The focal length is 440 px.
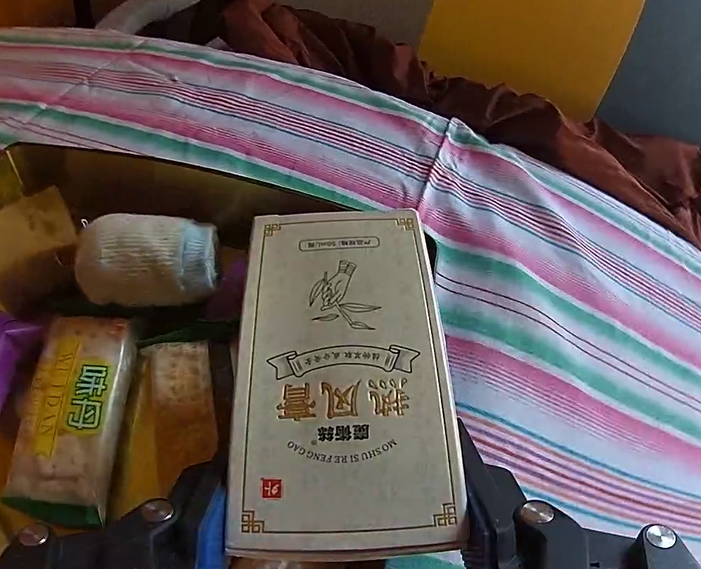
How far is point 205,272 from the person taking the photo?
0.183 metres

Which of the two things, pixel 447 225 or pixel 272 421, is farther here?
pixel 447 225

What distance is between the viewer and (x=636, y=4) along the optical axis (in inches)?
21.48

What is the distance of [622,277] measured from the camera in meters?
0.289

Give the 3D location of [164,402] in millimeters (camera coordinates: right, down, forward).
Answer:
(-75, 47, 159)

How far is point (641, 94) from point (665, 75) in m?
0.070

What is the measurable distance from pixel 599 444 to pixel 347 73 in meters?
0.418

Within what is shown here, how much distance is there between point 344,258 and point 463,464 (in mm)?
62

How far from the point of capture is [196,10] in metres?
0.694

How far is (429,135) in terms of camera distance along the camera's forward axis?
0.332m

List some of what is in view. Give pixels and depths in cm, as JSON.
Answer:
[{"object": "cracker pack", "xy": [78, 413], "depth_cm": 14.8}, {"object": "gold tin", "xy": [28, 159], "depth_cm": 21.1}]

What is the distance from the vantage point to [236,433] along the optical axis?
0.299 feet

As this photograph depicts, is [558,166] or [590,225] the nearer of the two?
[590,225]

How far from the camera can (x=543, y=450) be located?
19.7cm

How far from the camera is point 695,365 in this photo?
0.840ft

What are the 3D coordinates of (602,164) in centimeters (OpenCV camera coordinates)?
(24.3, -12.0, 35.7)

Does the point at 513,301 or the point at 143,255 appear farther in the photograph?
the point at 513,301

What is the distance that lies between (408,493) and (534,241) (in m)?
0.247
